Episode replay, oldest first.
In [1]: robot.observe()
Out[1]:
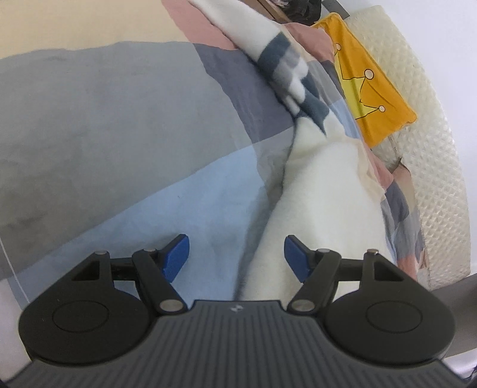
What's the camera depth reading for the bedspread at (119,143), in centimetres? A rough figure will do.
around 16 cm

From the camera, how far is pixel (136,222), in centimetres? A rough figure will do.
around 15 cm

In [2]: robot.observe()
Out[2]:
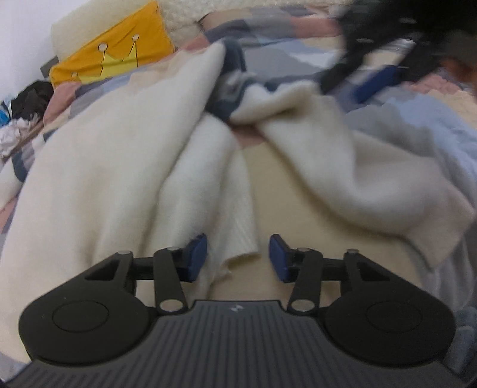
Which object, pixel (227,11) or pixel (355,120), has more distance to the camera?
pixel (227,11)

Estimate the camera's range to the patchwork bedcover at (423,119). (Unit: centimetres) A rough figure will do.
around 24 cm

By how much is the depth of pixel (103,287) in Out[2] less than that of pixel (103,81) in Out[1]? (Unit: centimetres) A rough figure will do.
10 cm

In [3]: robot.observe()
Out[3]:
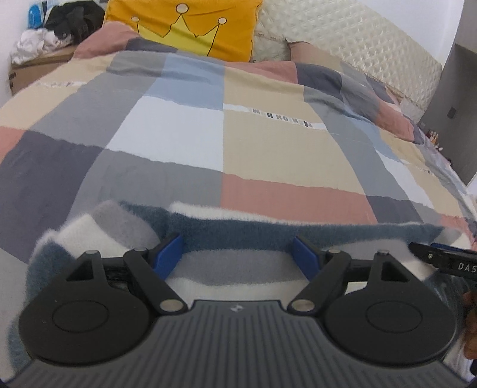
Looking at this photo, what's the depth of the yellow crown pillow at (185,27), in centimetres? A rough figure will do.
around 66 cm

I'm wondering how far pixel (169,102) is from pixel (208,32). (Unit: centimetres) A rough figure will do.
around 49 cm

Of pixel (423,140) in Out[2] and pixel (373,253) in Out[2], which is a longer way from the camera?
pixel (423,140) in Out[2]

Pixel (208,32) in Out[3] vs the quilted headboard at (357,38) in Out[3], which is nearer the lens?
pixel (208,32) in Out[3]

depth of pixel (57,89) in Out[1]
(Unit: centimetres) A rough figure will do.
around 13 cm

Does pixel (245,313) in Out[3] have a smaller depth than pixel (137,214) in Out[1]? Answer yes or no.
yes

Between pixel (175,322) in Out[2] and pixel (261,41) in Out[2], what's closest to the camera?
pixel (175,322) in Out[2]

